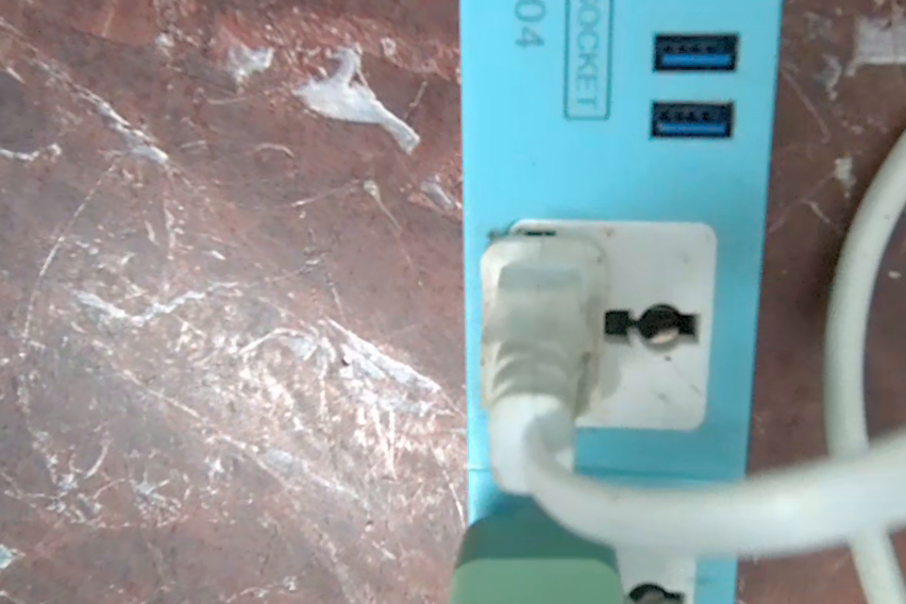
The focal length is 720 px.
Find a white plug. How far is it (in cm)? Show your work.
Location: (537, 317)
Opposite edges: (482, 364), (592, 364)
Size in pixels = 592 − 482 = 110 px
True size ≈ 1.8 cm
Depth = focal length × true size / size in pixels = 720 × 1.8 / 110 = 11.8 cm
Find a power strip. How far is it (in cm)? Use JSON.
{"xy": [519, 118], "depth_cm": 11.4}
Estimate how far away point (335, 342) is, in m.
0.16
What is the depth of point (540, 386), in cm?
11.1
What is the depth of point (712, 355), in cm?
12.1
